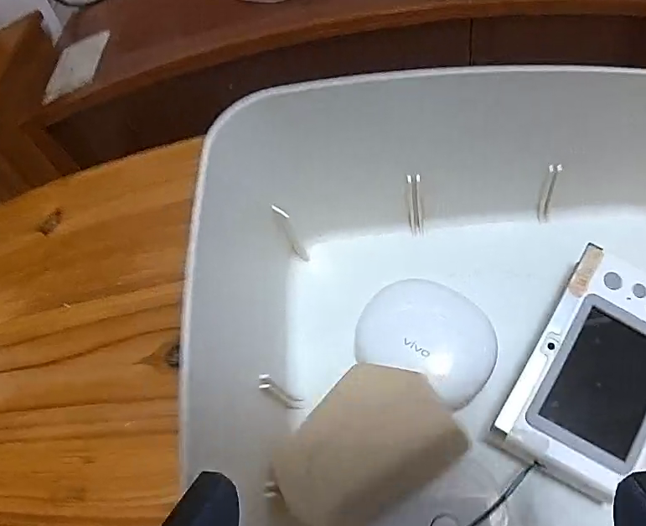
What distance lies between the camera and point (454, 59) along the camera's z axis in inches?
34.05

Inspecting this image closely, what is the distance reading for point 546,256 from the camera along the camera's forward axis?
0.21 m

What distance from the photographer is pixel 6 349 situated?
0.25 meters

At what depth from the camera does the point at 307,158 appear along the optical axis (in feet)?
0.62

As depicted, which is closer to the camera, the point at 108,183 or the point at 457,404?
the point at 457,404

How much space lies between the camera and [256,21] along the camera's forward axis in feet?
2.69

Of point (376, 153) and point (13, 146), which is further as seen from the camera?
point (13, 146)

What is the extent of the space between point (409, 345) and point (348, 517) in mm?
64

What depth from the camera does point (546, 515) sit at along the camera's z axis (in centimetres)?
15.8

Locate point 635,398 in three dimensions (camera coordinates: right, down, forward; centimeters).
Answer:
(10.8, 4.5, 15.0)

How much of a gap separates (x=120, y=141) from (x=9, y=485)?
89.4 cm

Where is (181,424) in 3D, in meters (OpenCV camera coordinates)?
(-0.035, 0.037, 0.116)

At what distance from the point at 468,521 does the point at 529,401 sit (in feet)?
0.15

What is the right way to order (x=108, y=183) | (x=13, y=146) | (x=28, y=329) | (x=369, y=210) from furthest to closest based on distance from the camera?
1. (x=13, y=146)
2. (x=108, y=183)
3. (x=28, y=329)
4. (x=369, y=210)

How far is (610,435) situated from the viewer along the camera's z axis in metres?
0.15

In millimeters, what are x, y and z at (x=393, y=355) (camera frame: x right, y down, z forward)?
(25, 32, 179)

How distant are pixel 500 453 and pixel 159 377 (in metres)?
0.15

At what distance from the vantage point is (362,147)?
18.5 cm

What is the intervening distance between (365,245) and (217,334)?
3.88 inches

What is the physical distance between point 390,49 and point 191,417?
0.84 metres

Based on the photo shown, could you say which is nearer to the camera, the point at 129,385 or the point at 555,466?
the point at 555,466

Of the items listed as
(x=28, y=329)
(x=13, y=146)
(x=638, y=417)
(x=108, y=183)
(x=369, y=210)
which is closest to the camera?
(x=638, y=417)

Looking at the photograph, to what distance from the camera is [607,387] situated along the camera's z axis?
15.4 cm
